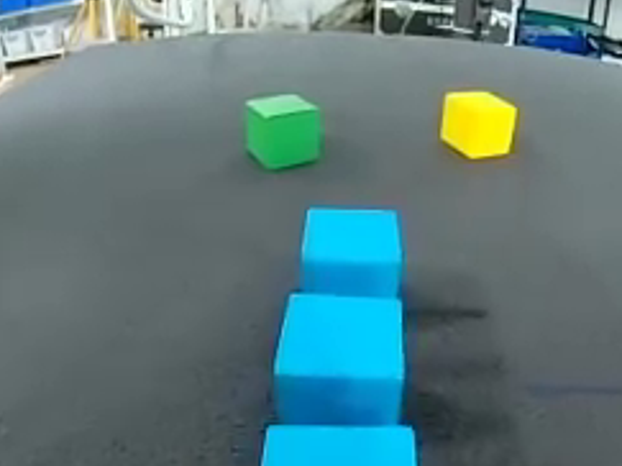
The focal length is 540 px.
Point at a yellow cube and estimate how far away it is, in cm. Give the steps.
Position in the image: (479, 121)
Endpoints: (444, 120), (513, 129)
Span in pixels = √((513 − 444)² + (129 − 120)²) = 70 px
True span ≈ 4.0 cm
Distance from the camera = focal length × true span ÷ span in pixels = 540 × 4.0 ÷ 70 = 30.9 cm
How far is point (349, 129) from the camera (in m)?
0.32
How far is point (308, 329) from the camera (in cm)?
13.5
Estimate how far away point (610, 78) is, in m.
0.51
